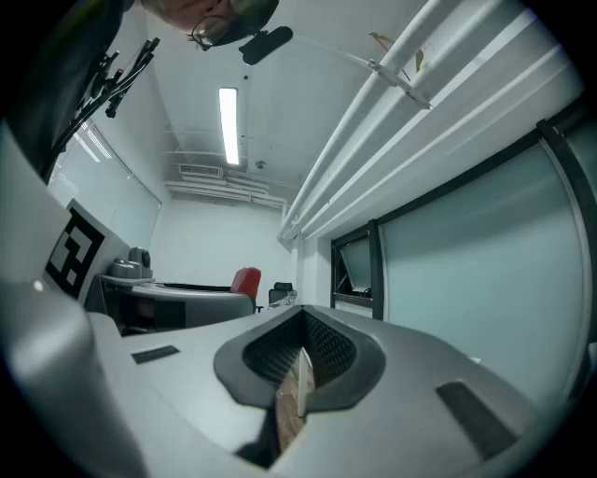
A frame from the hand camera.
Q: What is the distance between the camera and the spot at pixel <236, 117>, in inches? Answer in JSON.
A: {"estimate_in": 48.5}
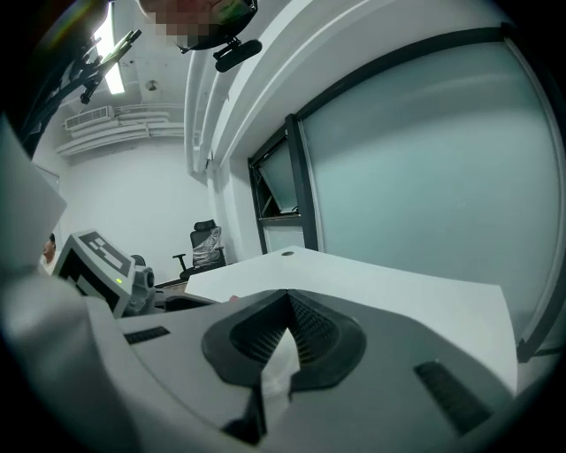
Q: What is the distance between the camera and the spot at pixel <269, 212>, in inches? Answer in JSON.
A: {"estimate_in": 72.5}
